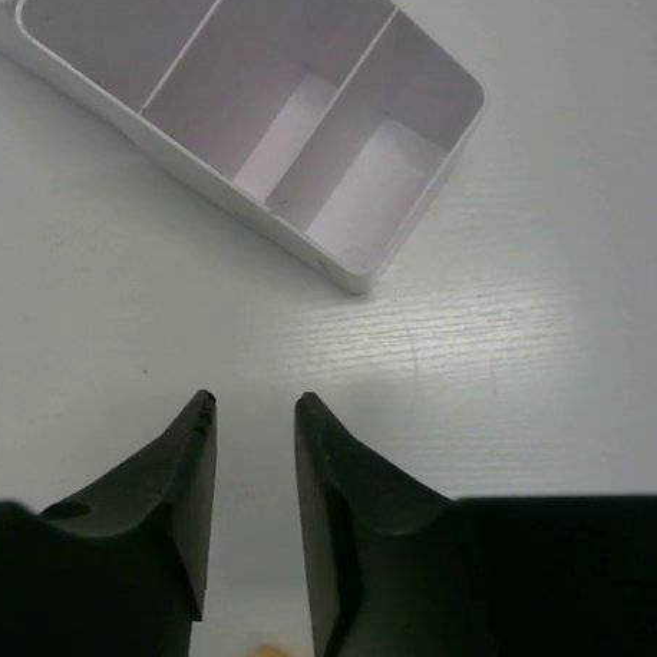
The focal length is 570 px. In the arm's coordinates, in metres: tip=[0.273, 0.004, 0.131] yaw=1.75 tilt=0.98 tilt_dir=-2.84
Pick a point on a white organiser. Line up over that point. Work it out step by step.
White organiser: at (279, 89)
Spot straight below the gripper: (309, 397)
Error right in the picture ≈ -0.010 m
Error up in the picture ≈ 0.154 m
Picture right, in the arm's axes = (cos(yaw), sin(yaw)) = (cos(1.75), sin(1.75)) = (-0.178, 0.984)
Picture up, in the arm's axes = (-sin(yaw), cos(yaw)) = (-0.984, -0.178)
Move = error right · picture right + error up · picture up = -0.010 · (-0.178, 0.984) + 0.154 · (-0.984, -0.178) = (-0.150, -0.037) m
Goal = tip + move = (0.273, 0.004) + (-0.150, -0.037) = (0.123, -0.033) m
Distance to move = √((-0.150)² + (-0.037)²) = 0.154 m
Already lined up (within 0.02 m)? 0.154 ≥ 0.02, so no
